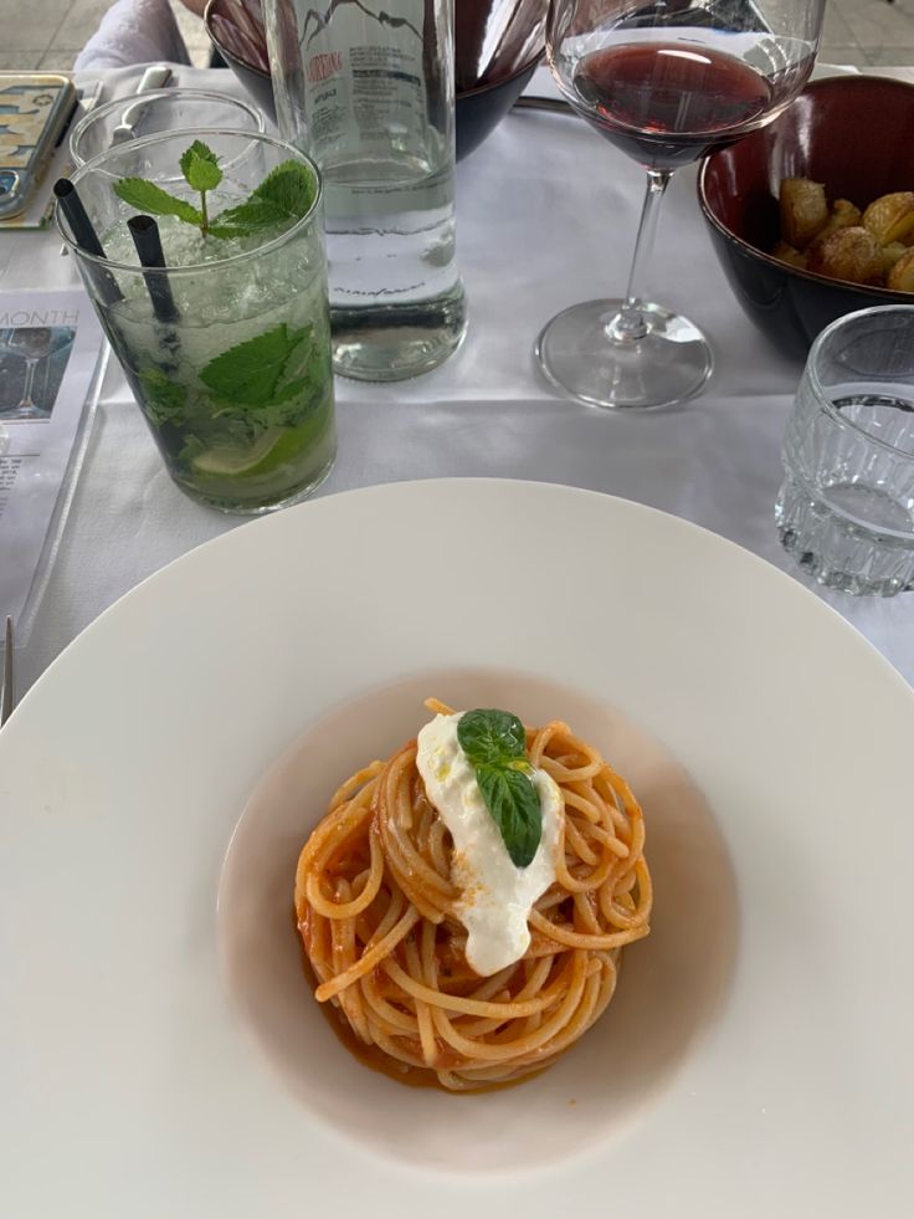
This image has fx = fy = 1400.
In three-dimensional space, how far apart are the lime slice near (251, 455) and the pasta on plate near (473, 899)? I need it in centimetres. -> 16.3 cm
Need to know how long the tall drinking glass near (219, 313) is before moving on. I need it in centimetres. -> 11.7 cm
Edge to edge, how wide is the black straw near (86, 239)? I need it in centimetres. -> 0.7 cm
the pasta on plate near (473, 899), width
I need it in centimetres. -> 10.3 cm
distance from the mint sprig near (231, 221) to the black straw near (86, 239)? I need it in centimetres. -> 4.5 cm
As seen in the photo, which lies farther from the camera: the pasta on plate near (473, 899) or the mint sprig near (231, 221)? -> The mint sprig
